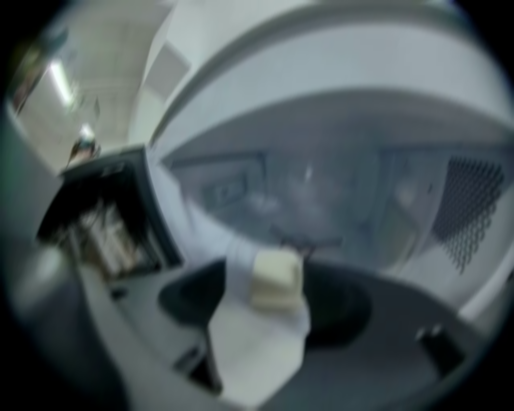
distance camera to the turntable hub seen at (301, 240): 22.7 centimeters
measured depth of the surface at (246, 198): 32.7 centimeters
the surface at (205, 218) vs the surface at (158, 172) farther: the surface at (205, 218)
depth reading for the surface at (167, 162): 13.9 centimeters
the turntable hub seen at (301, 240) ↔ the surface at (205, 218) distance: 19.3 centimeters
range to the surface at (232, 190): 28.7 centimeters
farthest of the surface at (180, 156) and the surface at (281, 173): the surface at (281, 173)
